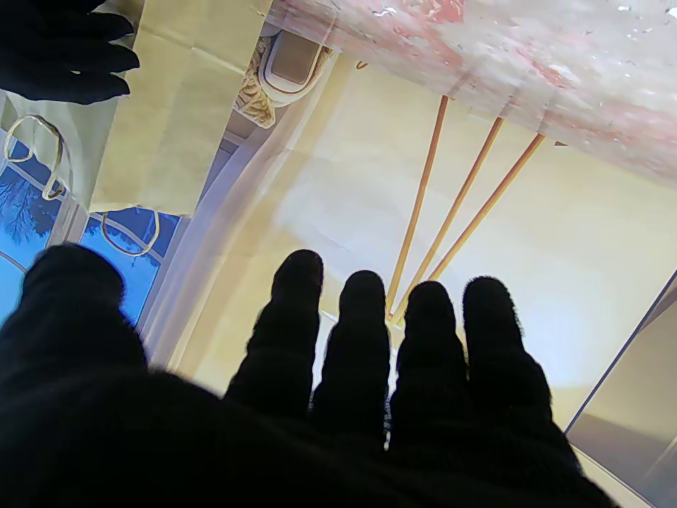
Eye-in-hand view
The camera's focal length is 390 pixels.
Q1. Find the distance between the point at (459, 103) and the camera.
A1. approx. 0.634 meters

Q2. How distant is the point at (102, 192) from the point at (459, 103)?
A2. approx. 0.544 meters

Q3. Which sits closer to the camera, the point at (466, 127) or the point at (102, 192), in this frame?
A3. the point at (102, 192)

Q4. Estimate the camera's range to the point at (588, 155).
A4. approx. 0.563 meters

